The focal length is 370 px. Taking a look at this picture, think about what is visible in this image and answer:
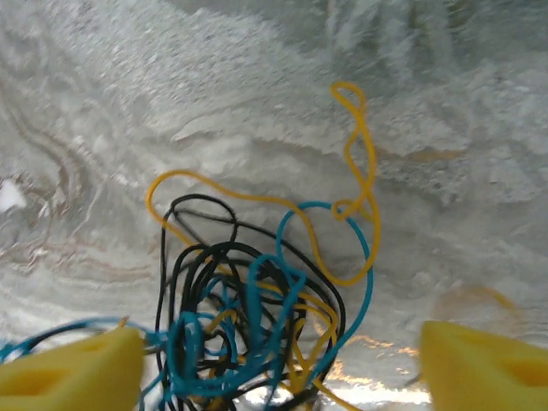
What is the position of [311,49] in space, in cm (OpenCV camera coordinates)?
(1.5, -6.2, 14.3)

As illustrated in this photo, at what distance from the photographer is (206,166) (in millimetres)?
160

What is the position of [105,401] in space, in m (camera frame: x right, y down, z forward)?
(-0.033, 0.039, 0.072)

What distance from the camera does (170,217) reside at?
0.166 meters

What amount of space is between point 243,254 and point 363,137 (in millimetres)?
67

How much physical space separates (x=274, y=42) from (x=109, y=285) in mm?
137

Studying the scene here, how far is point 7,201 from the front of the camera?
201 millimetres

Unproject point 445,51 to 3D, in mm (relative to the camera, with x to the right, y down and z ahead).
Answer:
(61, -55, 127)

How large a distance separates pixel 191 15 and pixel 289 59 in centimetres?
5.2

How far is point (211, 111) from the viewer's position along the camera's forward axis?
158 millimetres

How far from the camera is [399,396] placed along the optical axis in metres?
0.135

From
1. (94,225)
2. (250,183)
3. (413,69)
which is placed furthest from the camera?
(94,225)

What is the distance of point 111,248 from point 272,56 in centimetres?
11.7

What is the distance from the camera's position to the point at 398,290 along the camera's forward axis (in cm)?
13.4

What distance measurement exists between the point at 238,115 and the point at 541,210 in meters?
0.117

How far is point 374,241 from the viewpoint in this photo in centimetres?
13.7

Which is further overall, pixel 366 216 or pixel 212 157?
pixel 212 157

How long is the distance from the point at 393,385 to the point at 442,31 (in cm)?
13.0

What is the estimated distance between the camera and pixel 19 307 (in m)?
0.199

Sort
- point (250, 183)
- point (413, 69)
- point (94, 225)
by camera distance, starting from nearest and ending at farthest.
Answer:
point (413, 69) < point (250, 183) < point (94, 225)

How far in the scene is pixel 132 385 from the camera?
85mm

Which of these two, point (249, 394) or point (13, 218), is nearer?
point (249, 394)
